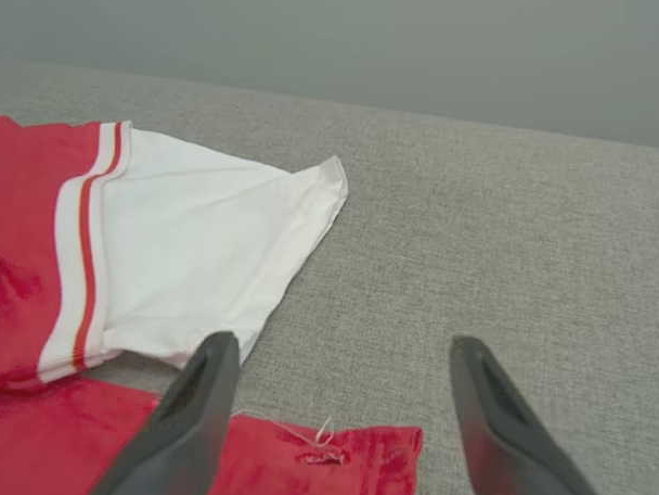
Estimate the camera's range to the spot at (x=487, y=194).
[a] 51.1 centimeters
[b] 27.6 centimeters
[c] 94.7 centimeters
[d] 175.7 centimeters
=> b
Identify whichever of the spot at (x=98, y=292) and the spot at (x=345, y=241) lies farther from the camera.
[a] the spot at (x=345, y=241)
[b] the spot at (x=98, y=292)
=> a
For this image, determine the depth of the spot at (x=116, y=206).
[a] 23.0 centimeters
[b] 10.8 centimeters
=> a
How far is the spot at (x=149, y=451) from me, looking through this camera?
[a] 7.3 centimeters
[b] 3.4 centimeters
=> a
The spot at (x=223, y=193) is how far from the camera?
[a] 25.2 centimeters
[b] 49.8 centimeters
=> a
